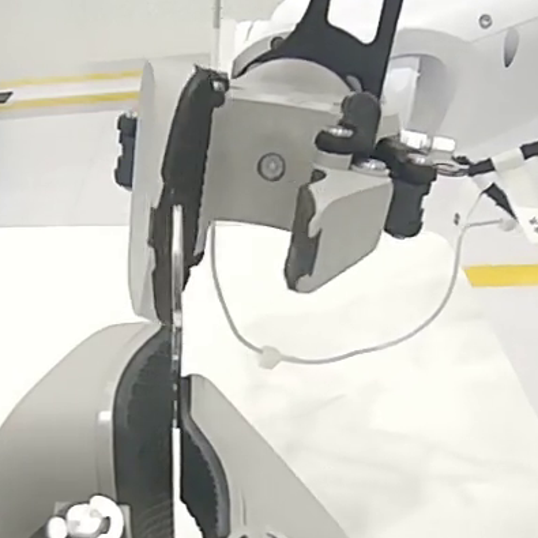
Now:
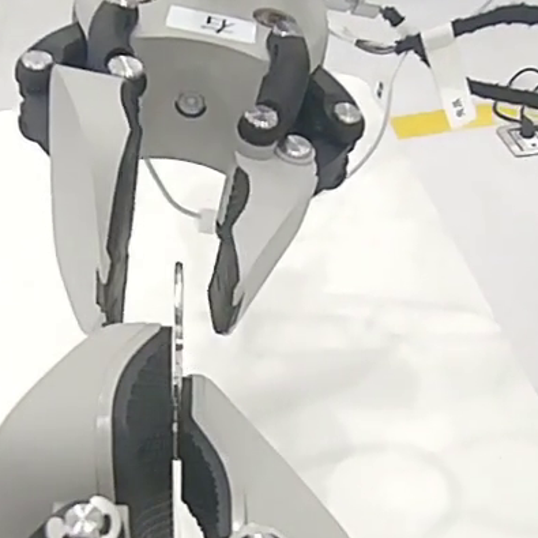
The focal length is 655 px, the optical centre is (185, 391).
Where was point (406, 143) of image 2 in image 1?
[475, 290]
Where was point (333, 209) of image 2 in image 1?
[411, 350]
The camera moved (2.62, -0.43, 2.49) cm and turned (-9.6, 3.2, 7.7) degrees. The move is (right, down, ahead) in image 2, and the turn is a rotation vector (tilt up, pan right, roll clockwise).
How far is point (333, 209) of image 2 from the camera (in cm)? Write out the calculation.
Same point in image 1: (411, 350)
Lens distortion: small
Corrected for the turn = (411, 350) rotated by (9.6, -3.2, -7.7) degrees = (362, 211)
Disparity in x = 362 - 333 = 29 px
Pixels from centre = 362 - 185 = 177 px
Depth = (focal length × move right - pixels from centre × move ahead) / disparity = (655 × 2.62 - 177 × 2.49) / 29 = (1716.1 - 440.73) / 29 = 1275.37 / 29 = 44.0 cm
